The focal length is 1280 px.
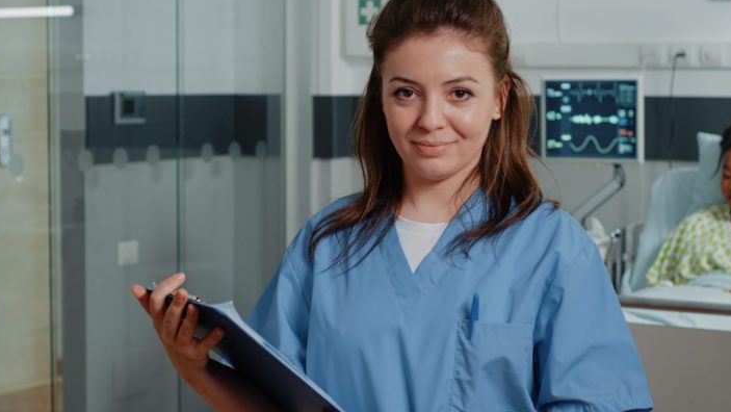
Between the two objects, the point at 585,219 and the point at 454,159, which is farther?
the point at 585,219

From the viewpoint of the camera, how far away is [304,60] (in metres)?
4.55

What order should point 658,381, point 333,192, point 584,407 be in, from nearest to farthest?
point 584,407
point 658,381
point 333,192

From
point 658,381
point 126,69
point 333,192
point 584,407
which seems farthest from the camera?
point 333,192

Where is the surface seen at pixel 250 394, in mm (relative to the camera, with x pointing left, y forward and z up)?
(135, 1492, -221)

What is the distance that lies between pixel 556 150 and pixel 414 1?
294 cm

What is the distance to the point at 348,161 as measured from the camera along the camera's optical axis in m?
4.65

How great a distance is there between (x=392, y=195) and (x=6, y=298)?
7.01 feet

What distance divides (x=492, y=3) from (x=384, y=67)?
0.14 metres

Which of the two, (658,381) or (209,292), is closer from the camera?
(658,381)

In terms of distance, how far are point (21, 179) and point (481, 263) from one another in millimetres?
2272

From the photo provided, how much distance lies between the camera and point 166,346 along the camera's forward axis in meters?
1.43

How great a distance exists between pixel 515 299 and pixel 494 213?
115mm

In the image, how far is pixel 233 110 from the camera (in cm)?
430

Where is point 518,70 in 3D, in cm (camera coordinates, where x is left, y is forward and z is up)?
(-57, 478, 50)

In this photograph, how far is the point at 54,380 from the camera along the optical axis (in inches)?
141

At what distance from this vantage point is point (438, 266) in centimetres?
144

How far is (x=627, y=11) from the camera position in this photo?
4643 millimetres

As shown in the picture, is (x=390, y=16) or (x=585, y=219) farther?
(x=585, y=219)

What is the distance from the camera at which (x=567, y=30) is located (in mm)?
4743

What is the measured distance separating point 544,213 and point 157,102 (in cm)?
265

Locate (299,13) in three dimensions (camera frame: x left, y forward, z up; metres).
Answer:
(0.23, 4.56, 0.69)

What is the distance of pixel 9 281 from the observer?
342cm
